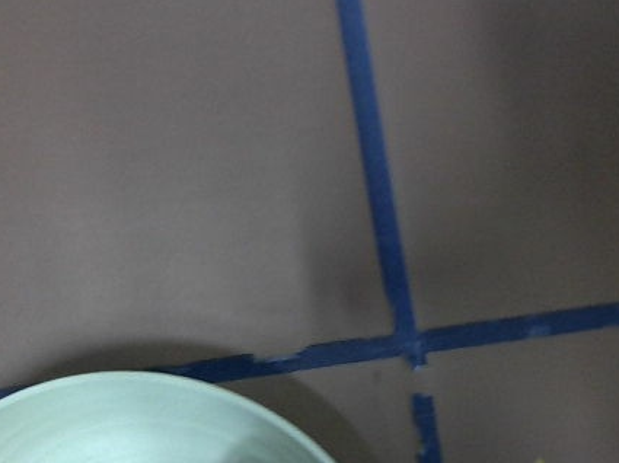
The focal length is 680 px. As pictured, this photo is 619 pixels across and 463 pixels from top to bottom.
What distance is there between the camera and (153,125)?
0.253 m

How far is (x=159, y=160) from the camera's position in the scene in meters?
0.253

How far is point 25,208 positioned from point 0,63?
0.172 feet

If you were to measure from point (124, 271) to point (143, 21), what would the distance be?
3.57 inches

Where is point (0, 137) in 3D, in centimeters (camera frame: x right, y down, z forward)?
(-11.2, -3.4, 25.7)

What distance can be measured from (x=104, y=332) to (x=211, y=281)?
4.5cm

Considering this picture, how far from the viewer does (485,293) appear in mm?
248

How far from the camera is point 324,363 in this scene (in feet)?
0.828

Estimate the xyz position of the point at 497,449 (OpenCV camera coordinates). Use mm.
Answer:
(72, 84, 252)

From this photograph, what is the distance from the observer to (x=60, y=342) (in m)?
0.260

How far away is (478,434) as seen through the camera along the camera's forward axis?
0.826ft

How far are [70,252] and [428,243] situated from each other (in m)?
0.133

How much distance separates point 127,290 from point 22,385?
55 mm

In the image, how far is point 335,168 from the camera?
0.249 meters

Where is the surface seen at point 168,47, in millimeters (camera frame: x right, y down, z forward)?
(-50, -66, 251)

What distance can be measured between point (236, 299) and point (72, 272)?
6.2 cm

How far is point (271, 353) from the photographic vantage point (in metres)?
0.254

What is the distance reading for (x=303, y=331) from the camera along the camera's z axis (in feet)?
0.829
